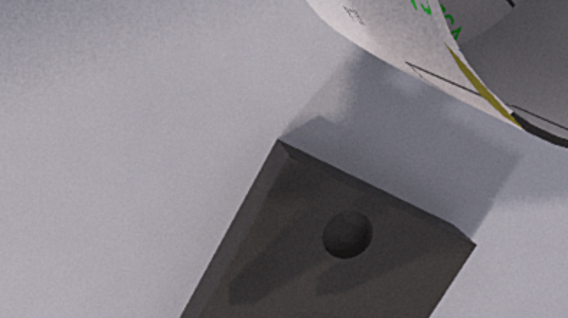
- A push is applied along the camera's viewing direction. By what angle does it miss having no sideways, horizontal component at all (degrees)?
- 21°
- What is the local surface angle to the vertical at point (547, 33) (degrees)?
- 2°
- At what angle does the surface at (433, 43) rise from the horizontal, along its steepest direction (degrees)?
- 90°
